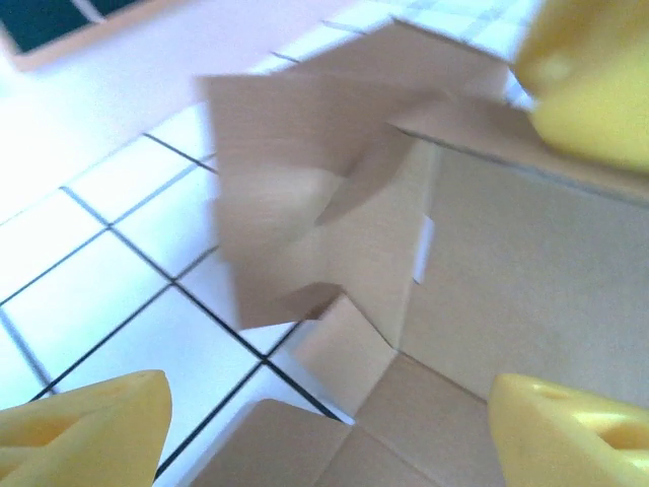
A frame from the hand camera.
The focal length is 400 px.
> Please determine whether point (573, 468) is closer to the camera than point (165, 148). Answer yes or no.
yes
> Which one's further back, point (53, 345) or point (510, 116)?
point (53, 345)
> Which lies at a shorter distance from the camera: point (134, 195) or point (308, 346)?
point (308, 346)
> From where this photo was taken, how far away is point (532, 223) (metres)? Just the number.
0.133
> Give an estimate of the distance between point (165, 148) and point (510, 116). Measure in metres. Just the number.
0.373
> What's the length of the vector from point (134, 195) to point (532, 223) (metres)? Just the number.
0.344
